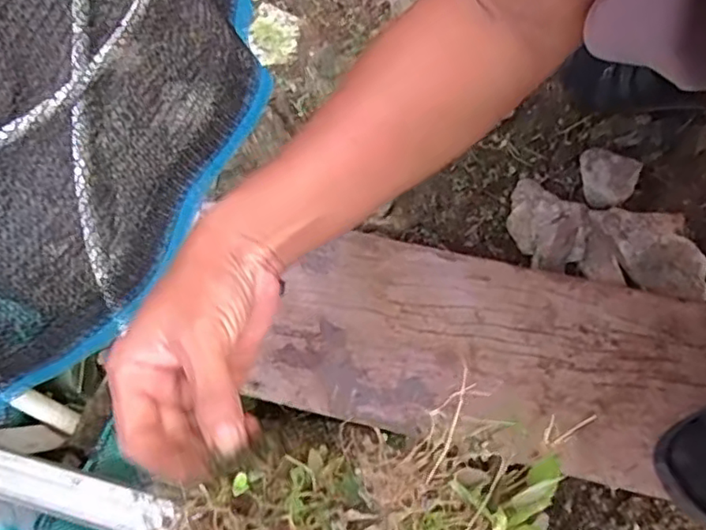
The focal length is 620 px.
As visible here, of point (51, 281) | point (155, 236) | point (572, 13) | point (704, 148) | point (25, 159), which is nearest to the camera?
point (572, 13)

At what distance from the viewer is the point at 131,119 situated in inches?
19.31

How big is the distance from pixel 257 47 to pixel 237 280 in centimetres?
50.1

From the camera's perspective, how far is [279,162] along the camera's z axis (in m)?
0.330

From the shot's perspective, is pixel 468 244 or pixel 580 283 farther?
pixel 468 244

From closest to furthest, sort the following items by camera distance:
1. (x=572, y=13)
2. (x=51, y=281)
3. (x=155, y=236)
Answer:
(x=572, y=13), (x=51, y=281), (x=155, y=236)

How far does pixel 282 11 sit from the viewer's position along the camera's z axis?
29.17 inches

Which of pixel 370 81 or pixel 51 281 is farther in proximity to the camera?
pixel 51 281

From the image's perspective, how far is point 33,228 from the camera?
1.493 feet

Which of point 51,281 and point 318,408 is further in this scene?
point 318,408

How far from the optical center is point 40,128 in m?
0.435

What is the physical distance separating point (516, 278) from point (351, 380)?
0.177m

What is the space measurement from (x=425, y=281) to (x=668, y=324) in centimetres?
21.6

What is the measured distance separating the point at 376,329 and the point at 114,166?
0.266 metres

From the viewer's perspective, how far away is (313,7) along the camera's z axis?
744mm

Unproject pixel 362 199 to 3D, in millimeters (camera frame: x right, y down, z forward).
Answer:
(6, -37, 341)

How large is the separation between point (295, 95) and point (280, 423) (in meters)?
0.364

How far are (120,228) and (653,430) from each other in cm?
47.6

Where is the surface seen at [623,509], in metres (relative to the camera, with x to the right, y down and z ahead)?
(0.253, 0.226, 0.596)

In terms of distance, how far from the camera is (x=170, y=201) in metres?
0.552

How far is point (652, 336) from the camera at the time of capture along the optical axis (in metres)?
0.548

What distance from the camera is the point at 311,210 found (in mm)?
331

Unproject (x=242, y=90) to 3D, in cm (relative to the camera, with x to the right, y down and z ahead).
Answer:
(-10.4, -16.5, 57.3)
